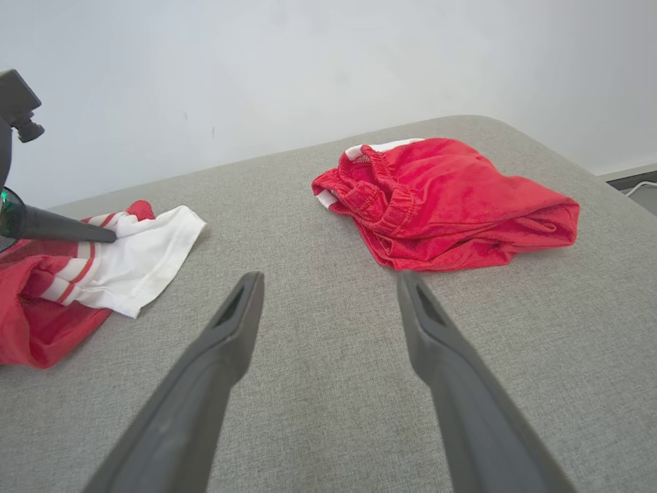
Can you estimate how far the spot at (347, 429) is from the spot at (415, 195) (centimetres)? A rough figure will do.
Best guess: 16 centimetres.
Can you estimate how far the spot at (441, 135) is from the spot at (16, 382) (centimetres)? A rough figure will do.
Best guess: 48 centimetres.
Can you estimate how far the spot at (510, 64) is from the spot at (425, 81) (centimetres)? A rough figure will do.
Best guess: 17 centimetres.
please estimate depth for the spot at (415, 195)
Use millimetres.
The depth is 244 millimetres.
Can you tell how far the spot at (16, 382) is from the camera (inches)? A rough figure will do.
I'd say 9 inches.
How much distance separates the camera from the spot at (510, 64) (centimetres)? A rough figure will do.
60 centimetres from the camera.
